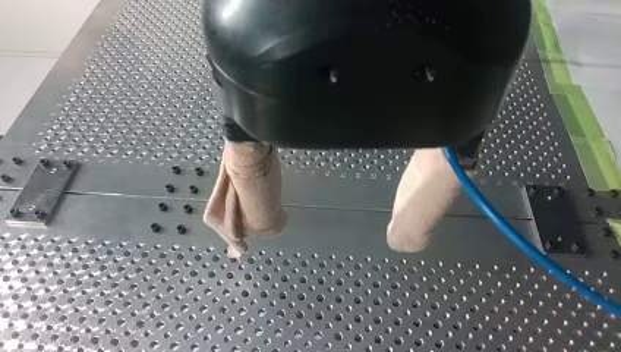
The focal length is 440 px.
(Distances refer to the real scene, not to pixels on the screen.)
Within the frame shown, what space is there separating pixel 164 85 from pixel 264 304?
400 millimetres

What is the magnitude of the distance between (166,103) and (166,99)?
0.010 meters

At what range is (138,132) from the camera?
0.624 m

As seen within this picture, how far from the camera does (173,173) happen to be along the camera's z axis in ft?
1.893

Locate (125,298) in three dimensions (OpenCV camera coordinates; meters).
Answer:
(-0.200, 0.114, 0.468)

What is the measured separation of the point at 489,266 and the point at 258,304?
0.846ft

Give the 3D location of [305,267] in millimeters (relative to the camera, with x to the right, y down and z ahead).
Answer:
(-11, 86, 493)

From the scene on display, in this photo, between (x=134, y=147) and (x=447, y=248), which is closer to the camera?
(x=447, y=248)

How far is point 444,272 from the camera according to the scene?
1.614 feet

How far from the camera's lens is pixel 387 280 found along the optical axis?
485 mm

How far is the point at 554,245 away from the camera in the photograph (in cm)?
50.7

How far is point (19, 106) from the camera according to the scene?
676 mm

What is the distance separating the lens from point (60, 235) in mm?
517

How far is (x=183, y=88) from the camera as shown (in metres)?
0.685

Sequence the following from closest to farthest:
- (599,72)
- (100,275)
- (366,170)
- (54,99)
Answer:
(100,275) → (366,170) → (54,99) → (599,72)

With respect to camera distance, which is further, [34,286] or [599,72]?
[599,72]

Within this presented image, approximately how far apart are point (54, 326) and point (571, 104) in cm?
73.0

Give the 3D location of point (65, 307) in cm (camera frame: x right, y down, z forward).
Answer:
(-25.9, 12.1, 46.2)

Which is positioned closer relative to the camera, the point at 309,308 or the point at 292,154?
the point at 309,308

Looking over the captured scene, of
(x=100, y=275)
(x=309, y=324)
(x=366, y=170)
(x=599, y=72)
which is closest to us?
(x=309, y=324)

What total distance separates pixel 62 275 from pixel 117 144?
198 mm

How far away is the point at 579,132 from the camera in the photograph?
629mm

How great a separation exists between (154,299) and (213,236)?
0.303 feet
